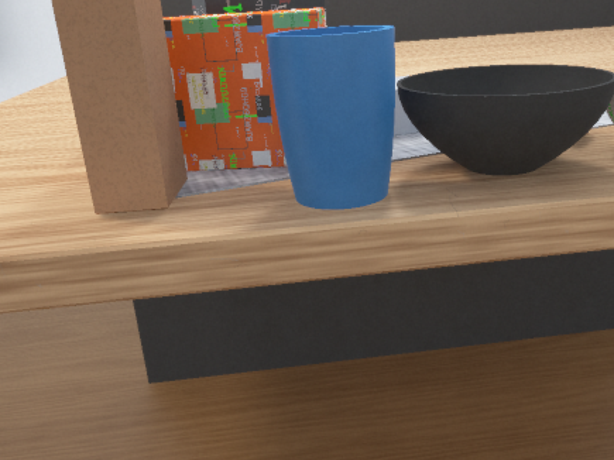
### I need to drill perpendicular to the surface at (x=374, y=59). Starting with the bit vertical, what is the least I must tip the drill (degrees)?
89

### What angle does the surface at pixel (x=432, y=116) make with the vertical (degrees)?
21

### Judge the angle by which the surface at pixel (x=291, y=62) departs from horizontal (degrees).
89

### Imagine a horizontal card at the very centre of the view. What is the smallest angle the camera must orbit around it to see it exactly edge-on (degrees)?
20

